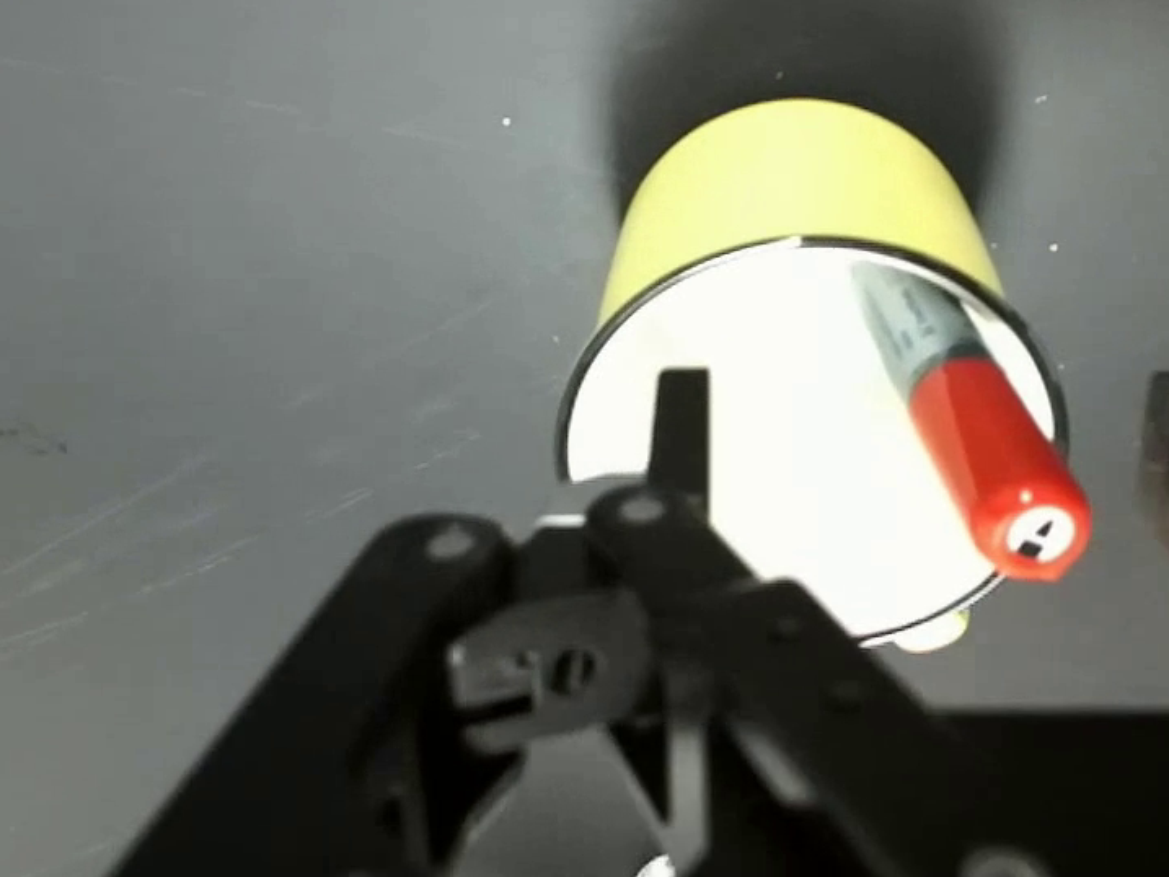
Depth of the pen from the viewer? Answer in a sentence.
The depth is 175 mm.

Jaw opening for the pen? Tell me briefly.
Close to 17 mm.

